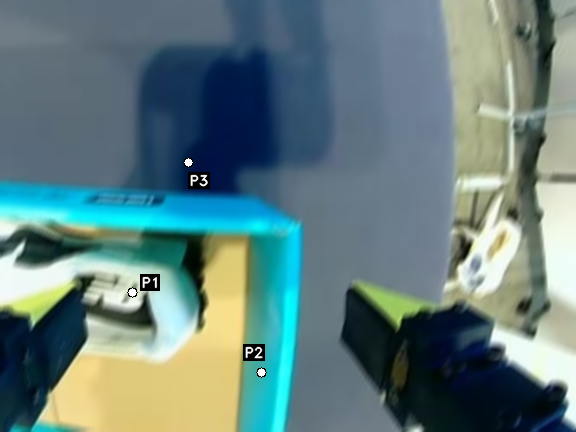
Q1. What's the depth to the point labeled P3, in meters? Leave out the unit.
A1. 0.326

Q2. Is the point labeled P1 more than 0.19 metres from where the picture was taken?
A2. Yes.

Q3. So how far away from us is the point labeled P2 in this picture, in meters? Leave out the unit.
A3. 0.274

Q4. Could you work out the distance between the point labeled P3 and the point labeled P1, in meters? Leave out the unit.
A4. 0.129

